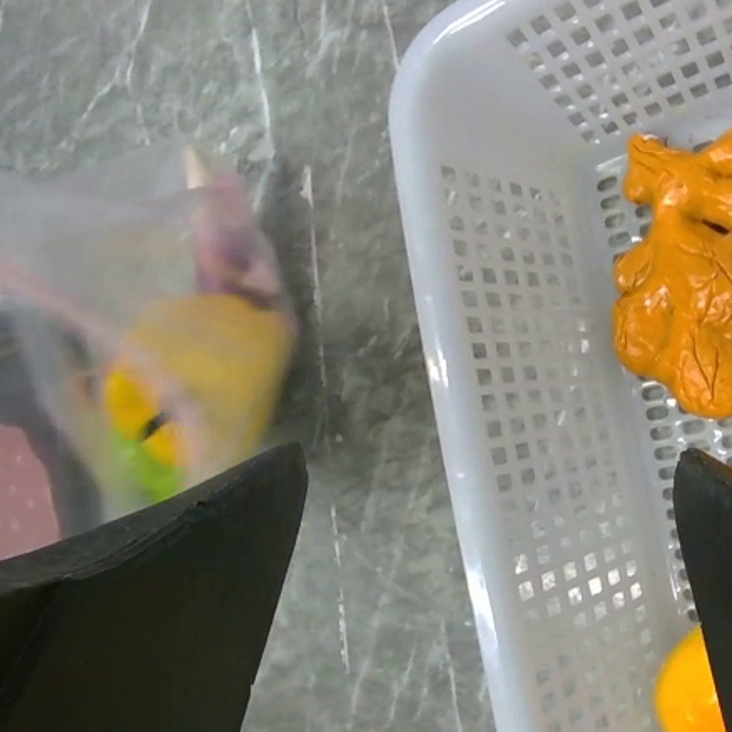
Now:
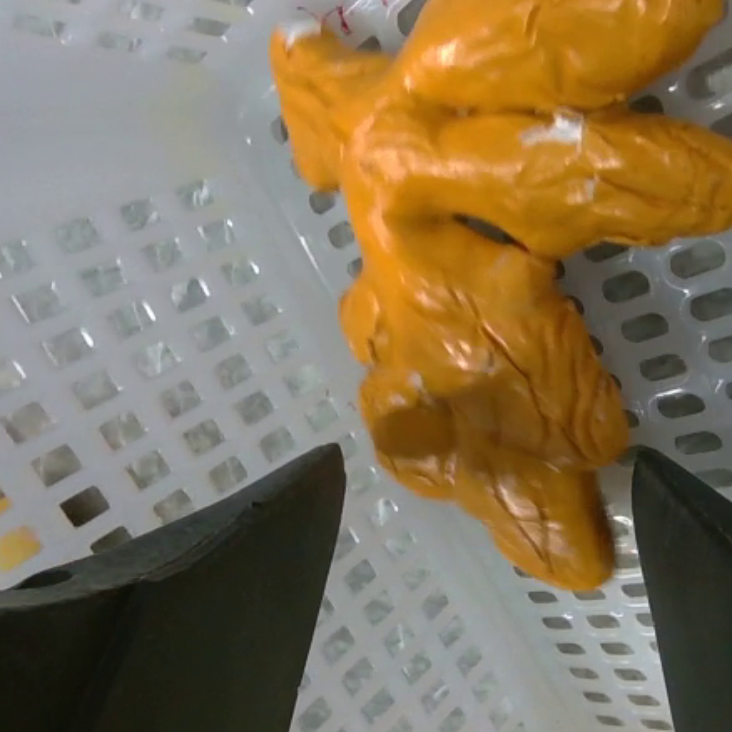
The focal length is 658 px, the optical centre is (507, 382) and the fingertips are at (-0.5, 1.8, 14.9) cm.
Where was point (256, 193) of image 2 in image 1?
[577, 208]
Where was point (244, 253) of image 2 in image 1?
[567, 232]
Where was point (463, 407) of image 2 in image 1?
[689, 300]
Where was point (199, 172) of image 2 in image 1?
[555, 190]
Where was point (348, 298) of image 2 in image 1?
[625, 255]
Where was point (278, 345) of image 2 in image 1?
[564, 279]
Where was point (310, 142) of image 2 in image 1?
[645, 177]
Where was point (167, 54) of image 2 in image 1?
[583, 132]
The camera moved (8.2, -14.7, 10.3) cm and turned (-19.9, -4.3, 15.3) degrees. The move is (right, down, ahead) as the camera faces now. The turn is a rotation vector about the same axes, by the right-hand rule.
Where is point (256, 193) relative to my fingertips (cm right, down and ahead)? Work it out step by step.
In image 1: (577, 208)
Lens distortion: small
With the camera's turn undone = (577, 208) rotated by (19.9, 4.3, -15.3) degrees = (552, -97)
Parallax in x = 552 - 256 = 296 px
Pixels from centre = 552 - 507 = 45 px
Depth = (focal length * move right - pixels from centre * move ahead) / parallax = (658 * 8.2 - 45 * 10.3) / 296 = (5395.6 - 463.5) / 296 = 4932.1 / 296 = 16.7 cm
Right of the camera = (x - centre x) * depth / focal length = (256 - 507) * 16.7 / 658 = -6.4 cm
Down from the camera = (y - centre y) * depth / focal length = (193 - 382) * 16.7 / 658 = -4.8 cm
From the fingertips = (right, down, depth) - fingertips = (-6.4, -4.8, 16.7) - (-0.5, 1.8, 14.9) = (-5.9, -6.6, 1.8) cm
Between the fingers? no
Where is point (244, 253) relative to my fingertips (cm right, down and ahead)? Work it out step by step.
In image 1: (567, 232)
Lens distortion: small
With the camera's turn undone = (567, 232) rotated by (19.9, 4.3, -15.3) degrees = (548, -61)
Parallax in y = -61 - 253 = -314 px
Pixels from centre = -61 - 382 = -443 px
Depth = (focal length * move down - pixels from centre * move ahead) / parallax = (658 * (-14.7) - (-443) * 10.3) / (-314) = (-9672.6 - (-4562.9)) / (-314) = -5109.7 / (-314) = 16.3 cm
Right of the camera = (x - centre x) * depth / focal length = (244 - 507) * 16.3 / 658 = -6.5 cm
Down from the camera = (y - centre y) * depth / focal length = (253 - 382) * 16.3 / 658 = -3.2 cm
From the fingertips = (right, down, depth) - fingertips = (-6.5, -3.2, 16.3) - (-0.5, 1.8, 14.9) = (-6.0, -5.0, 1.4) cm
Between the fingers? no
